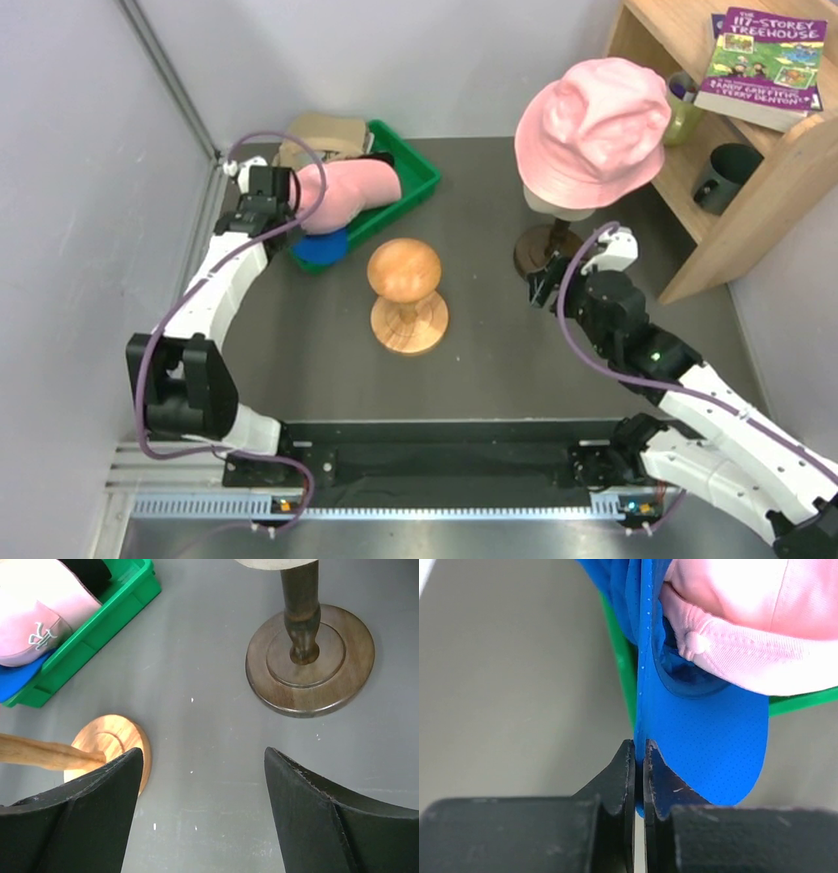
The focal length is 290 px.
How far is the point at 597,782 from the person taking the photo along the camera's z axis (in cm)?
9.2

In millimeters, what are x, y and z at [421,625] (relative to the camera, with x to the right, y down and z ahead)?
(-196, -86, 278)

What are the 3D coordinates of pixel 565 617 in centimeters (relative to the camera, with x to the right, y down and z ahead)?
(-6.0, -9.5, 28.1)

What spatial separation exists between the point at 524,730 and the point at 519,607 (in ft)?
0.392

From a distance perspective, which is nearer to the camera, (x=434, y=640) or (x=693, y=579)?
(x=693, y=579)

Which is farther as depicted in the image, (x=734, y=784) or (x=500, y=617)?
(x=500, y=617)

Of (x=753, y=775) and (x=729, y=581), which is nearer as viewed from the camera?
(x=729, y=581)

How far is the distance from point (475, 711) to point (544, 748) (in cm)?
7.5

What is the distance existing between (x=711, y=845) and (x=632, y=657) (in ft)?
0.681

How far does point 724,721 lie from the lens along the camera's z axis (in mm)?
213

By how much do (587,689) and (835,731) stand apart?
26.8 cm

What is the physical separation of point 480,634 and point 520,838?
0.295 m

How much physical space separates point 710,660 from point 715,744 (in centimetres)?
6.1

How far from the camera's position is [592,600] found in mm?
280

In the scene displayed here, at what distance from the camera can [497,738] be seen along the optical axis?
29.5 centimetres

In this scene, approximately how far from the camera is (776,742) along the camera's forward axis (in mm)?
305

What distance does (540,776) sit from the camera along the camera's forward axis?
301 millimetres

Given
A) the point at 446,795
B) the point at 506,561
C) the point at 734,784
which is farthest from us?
the point at 446,795

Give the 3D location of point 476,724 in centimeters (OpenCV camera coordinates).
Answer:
(-15.0, 0.8, 29.2)

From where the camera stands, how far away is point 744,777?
207mm

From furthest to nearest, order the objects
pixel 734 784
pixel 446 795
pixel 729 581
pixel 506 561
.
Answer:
pixel 446 795, pixel 506 561, pixel 734 784, pixel 729 581

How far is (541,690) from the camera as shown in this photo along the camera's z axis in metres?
0.290

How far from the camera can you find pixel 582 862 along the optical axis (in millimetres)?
31
